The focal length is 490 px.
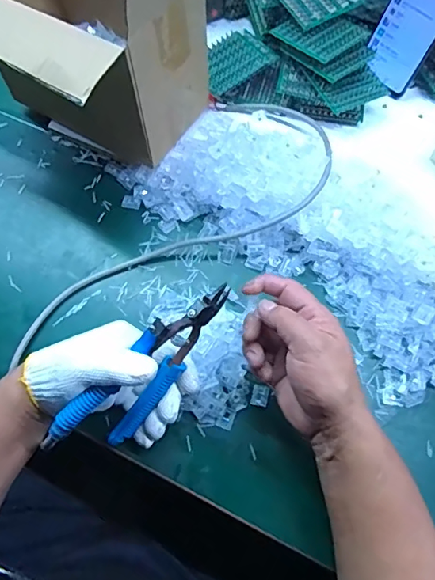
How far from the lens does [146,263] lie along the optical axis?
551mm

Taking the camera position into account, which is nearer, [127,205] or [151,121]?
[151,121]

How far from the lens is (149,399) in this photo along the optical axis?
0.455 m

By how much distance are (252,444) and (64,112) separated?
0.456 meters

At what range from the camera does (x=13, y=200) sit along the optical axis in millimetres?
583

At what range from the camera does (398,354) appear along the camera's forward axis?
0.503m

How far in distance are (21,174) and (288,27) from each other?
0.369 metres

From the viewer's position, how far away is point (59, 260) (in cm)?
55.0

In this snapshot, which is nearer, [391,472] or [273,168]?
[391,472]

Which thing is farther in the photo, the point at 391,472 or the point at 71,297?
the point at 71,297

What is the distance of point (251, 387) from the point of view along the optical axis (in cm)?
49.7

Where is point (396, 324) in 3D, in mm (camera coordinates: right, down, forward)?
(182, 35, 506)

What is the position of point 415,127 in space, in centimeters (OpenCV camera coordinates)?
(24.5, -20.2, 61.5)

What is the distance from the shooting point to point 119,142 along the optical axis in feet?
1.945

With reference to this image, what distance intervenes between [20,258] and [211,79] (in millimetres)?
319

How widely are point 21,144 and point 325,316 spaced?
44.2 cm

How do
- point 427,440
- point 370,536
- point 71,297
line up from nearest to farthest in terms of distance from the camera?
point 370,536, point 427,440, point 71,297

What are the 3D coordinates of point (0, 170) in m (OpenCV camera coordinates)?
(-0.268, -0.147, 0.597)

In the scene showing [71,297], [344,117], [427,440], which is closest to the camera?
[427,440]

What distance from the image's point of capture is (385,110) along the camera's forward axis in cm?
62.8

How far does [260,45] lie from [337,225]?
0.277 metres

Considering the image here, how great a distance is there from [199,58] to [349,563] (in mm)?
509

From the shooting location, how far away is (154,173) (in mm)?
580
